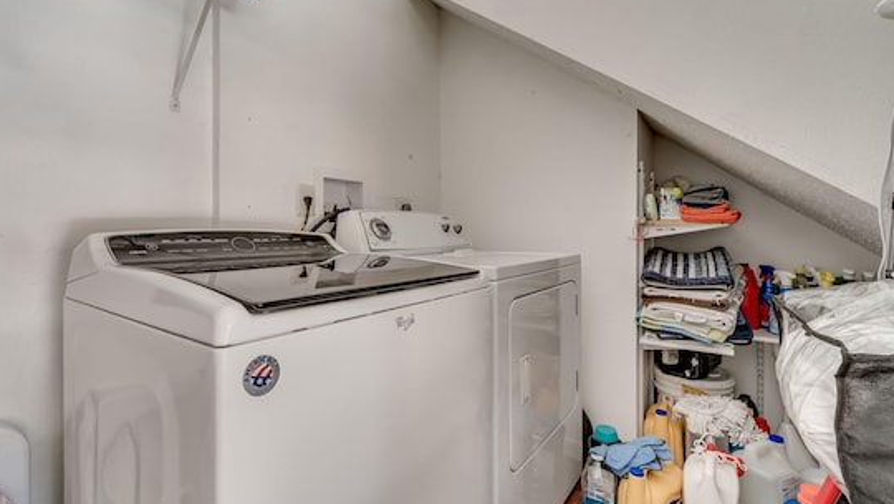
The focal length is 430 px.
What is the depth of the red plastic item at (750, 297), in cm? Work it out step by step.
Endpoints: (748, 264), (752, 329)
Actual size ≈ 34.4 cm
Size in pixels = √((752 - 748)² + (329 - 264)²) = 65 px
Depth = focal length · actual size / size in pixels = 430 · 34.4 / 65 = 227.6 cm
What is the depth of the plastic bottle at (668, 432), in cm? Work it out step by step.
Endpoints: (644, 414), (685, 453)
Actual size ≈ 29.2 cm
Size in pixels = √((685 - 644)² + (453 - 414)²) = 57 px
Depth = focal length · actual size / size in pixels = 430 · 29.2 / 57 = 220.3 cm
